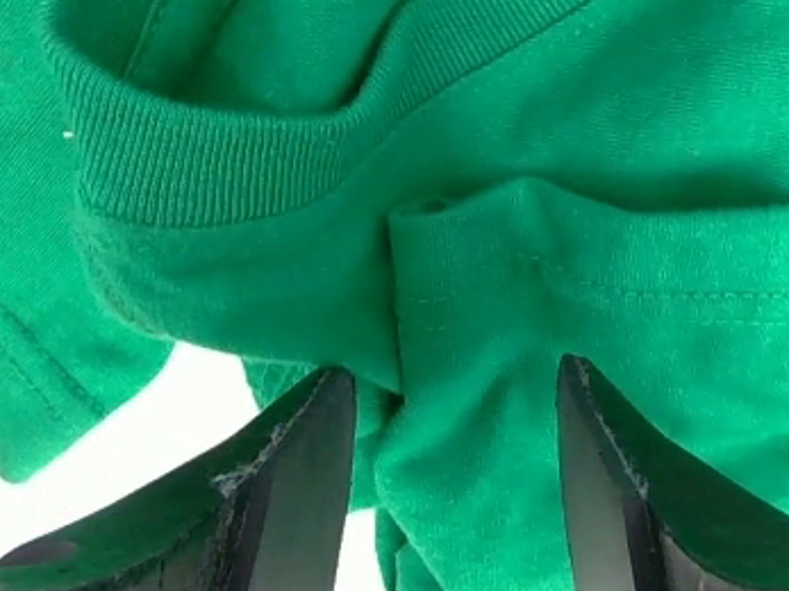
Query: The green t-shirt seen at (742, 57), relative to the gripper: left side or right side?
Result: Right.
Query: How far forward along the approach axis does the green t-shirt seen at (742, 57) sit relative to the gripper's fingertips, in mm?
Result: 29 millimeters.
